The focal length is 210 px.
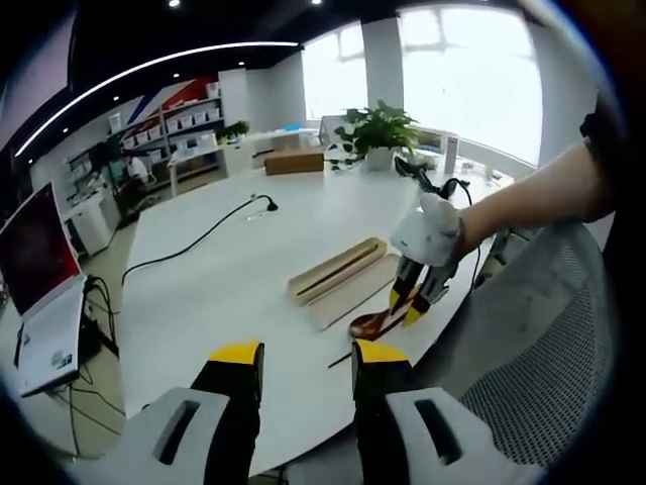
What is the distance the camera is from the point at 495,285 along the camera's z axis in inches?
13.20

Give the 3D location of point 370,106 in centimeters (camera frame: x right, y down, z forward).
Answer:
(79.7, -204.9, 259.9)

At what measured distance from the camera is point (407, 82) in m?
1.990

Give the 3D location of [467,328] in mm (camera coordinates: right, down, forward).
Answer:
(270, 149, 290)

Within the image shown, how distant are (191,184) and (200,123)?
1800 millimetres

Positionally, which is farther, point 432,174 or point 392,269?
point 432,174

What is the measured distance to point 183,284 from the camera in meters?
0.425

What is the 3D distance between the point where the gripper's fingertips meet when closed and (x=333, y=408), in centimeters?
19.3

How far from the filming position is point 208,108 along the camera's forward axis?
158.33 inches

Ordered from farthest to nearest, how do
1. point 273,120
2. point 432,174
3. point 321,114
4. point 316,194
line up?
point 273,120 > point 321,114 > point 432,174 > point 316,194

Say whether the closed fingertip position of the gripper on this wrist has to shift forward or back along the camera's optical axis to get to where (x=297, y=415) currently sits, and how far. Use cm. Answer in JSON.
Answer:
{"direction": "forward", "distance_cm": 9.0}

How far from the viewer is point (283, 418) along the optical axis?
0.211m

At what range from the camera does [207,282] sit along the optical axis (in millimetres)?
432

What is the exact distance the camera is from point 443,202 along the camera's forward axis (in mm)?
187

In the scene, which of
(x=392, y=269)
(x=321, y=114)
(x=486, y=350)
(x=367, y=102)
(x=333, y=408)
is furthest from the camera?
(x=321, y=114)

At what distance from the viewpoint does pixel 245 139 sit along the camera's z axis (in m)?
2.803

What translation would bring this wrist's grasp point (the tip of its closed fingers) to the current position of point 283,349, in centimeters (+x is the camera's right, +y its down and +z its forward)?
(-5.0, 11.1, 17.9)

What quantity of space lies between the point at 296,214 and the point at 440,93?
2.562 meters

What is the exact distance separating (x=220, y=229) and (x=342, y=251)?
0.386m

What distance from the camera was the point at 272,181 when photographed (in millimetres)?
969

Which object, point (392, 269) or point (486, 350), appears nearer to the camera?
point (486, 350)

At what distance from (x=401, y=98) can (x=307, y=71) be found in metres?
2.441

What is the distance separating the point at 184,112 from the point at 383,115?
5.314m

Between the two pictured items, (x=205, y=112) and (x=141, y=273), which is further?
(x=205, y=112)

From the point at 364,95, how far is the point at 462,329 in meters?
3.572

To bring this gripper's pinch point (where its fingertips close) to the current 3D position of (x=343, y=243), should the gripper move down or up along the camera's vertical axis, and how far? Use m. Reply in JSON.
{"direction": "up", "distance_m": 0.057}

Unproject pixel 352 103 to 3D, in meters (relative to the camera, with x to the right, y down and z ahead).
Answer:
(0.606, -2.400, 3.003)
